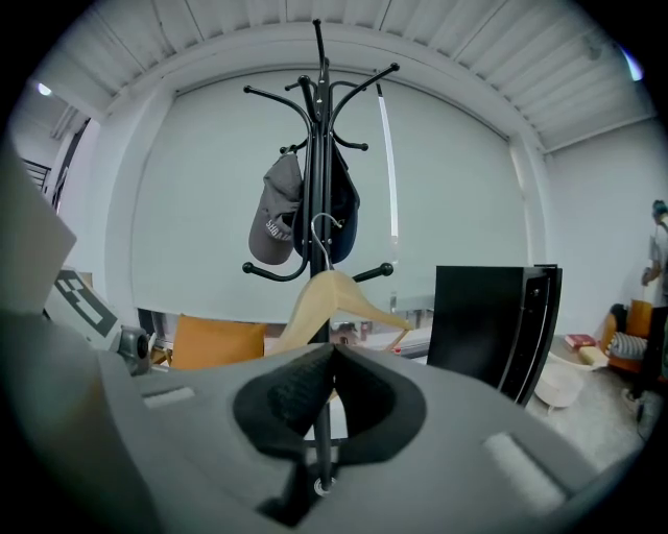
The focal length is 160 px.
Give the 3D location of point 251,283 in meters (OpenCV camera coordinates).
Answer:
(-0.408, 0.080, 0.710)

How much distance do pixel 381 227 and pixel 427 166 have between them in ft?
1.855

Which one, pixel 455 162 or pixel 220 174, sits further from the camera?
pixel 455 162

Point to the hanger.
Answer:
(323, 302)

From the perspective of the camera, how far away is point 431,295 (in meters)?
0.834

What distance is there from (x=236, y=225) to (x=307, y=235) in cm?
61.0

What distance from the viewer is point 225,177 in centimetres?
68.4

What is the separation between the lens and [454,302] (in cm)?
49.9

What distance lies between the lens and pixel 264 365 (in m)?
0.068

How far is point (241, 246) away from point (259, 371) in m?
0.784

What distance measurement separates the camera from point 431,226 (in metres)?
0.827

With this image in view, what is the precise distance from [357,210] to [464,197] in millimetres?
1086

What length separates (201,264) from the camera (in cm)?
67.5

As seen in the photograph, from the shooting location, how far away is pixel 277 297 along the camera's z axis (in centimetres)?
72.7

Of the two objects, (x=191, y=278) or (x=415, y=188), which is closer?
(x=191, y=278)

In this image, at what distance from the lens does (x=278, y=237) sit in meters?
0.335

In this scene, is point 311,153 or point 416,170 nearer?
point 311,153

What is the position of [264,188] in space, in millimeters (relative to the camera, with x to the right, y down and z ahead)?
(-163, -182, 325)

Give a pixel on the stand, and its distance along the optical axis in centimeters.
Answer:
[323, 147], 28.7 centimeters
